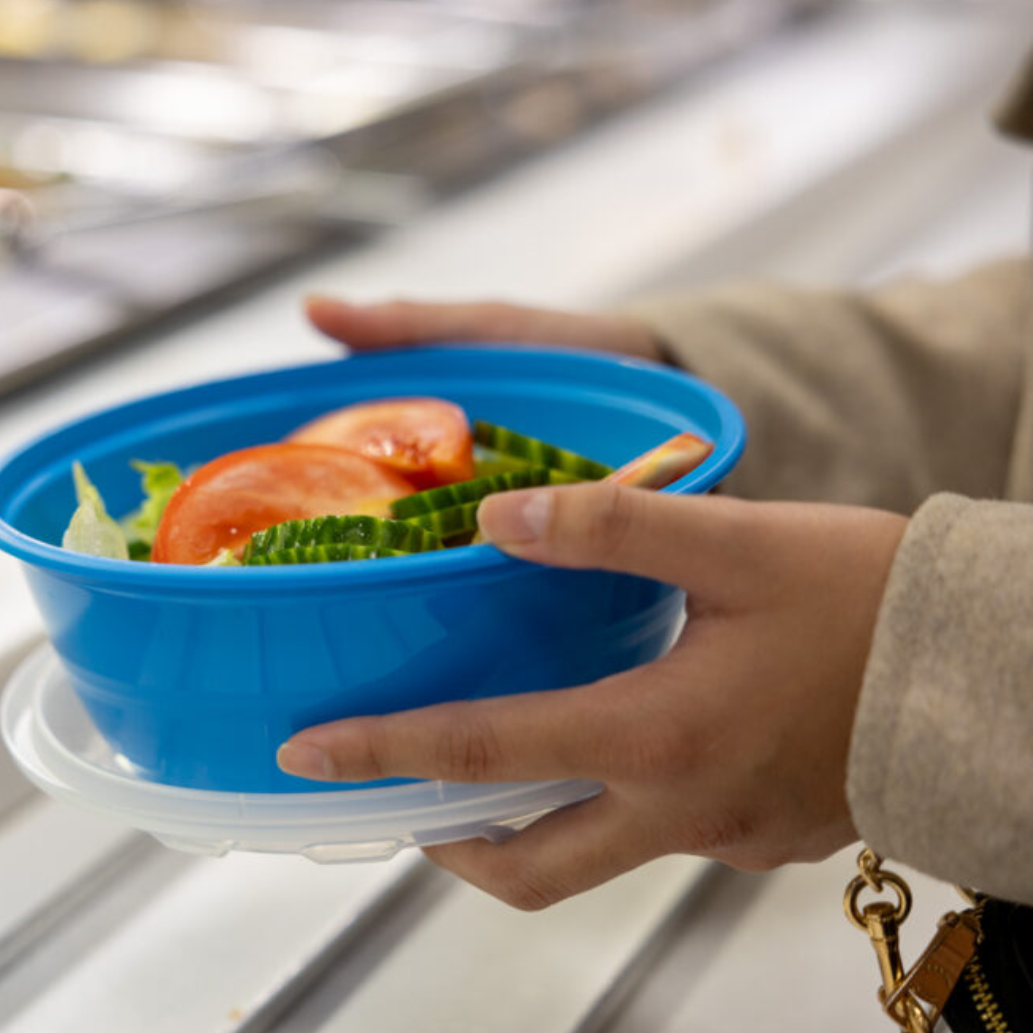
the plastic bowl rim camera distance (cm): 54
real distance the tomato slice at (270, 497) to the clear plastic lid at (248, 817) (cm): 8
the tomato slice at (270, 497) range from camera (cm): 61
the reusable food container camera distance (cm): 56
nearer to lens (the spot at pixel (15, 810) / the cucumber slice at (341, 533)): cucumber slice at (341, 533)
